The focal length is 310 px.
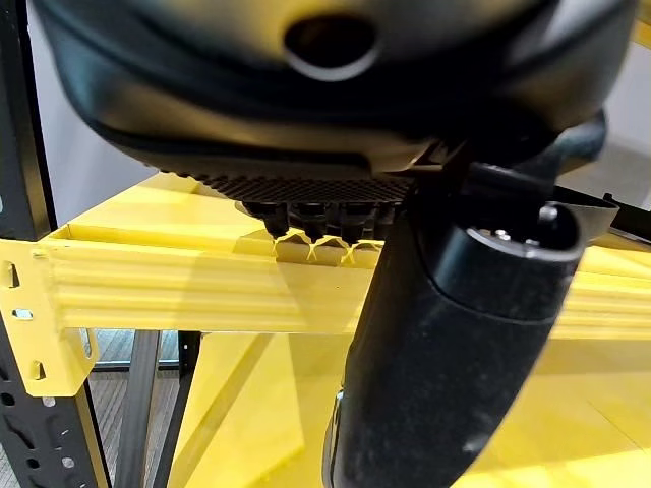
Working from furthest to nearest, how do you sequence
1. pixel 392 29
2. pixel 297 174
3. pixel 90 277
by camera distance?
pixel 90 277 → pixel 297 174 → pixel 392 29

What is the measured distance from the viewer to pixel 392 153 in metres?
0.06

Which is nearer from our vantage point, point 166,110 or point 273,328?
point 166,110

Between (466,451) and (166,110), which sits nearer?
(166,110)

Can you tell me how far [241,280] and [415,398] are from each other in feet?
0.34

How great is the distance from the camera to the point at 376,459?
8.1cm

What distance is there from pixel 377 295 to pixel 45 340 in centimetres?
16.8

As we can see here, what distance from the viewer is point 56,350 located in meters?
0.15

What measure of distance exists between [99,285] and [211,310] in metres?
0.05

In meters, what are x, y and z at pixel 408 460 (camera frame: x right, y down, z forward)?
(0.017, 0.051, 0.079)

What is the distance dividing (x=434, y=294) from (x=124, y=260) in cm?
13.8

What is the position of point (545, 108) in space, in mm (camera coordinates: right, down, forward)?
(35, -26, 53)

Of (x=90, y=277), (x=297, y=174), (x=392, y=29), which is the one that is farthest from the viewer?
(x=90, y=277)

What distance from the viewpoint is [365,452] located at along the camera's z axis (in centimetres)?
8.2

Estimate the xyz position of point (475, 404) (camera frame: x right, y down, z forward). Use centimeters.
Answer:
(3.0, 3.3, 7.0)

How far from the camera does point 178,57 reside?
4.4cm

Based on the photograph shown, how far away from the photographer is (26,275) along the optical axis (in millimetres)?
134

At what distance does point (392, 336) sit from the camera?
71mm

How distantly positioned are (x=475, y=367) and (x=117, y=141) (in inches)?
3.22

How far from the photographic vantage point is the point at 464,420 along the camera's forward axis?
72 mm

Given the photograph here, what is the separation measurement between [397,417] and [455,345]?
0.97 inches

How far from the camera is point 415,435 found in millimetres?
76

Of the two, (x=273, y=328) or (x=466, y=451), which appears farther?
(x=273, y=328)
